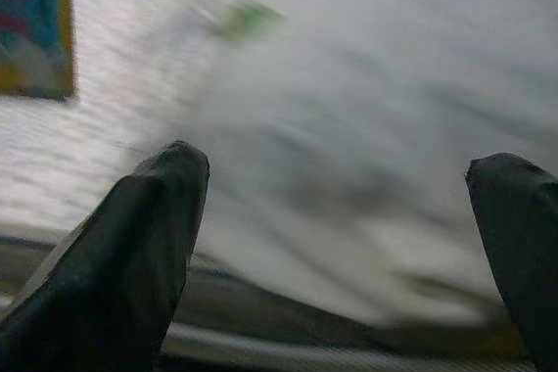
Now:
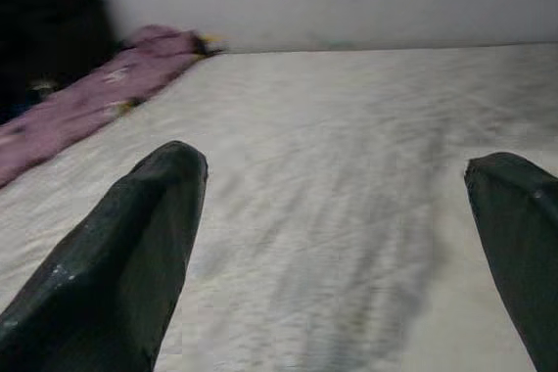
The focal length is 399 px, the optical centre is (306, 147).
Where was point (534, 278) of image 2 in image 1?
on the gripper
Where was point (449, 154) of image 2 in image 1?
out of view
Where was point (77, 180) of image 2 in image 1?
out of view
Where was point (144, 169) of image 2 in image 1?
on the gripper
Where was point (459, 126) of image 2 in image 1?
out of view
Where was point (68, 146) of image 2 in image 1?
out of view
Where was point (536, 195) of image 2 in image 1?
on the gripper
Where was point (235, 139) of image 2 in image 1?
out of view
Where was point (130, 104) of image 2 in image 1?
out of view
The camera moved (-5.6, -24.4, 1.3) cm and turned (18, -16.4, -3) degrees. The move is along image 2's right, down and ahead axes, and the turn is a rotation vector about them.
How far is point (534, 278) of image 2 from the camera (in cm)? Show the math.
Same point in image 1: it moves with the camera, so can't triangulate
Depth ≈ 7.5 cm
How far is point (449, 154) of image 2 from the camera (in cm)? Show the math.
Same point in image 1: out of view, so can't triangulate
Depth ≈ 77.9 cm
